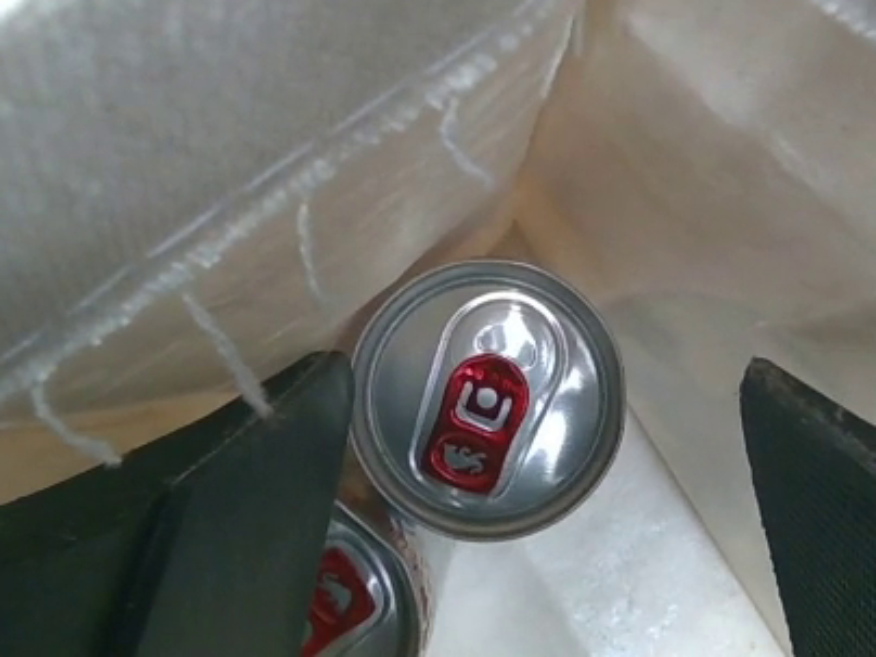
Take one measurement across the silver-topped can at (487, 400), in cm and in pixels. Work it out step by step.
Physical span ≈ 5.0 cm
Endpoints: (487, 261), (487, 538)
Apparent span = 538 - 261 = 277 px
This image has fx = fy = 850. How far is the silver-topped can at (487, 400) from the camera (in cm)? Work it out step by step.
Distance = focal length * physical span / apparent span = 850 * 5.0 / 277 = 15.3 cm
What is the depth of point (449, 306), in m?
0.15
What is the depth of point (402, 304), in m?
0.15
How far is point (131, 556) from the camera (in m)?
0.07
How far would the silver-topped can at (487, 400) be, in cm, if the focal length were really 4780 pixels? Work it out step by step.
Distance = focal length * physical span / apparent span = 4780 * 5.0 / 277 = 86.3 cm
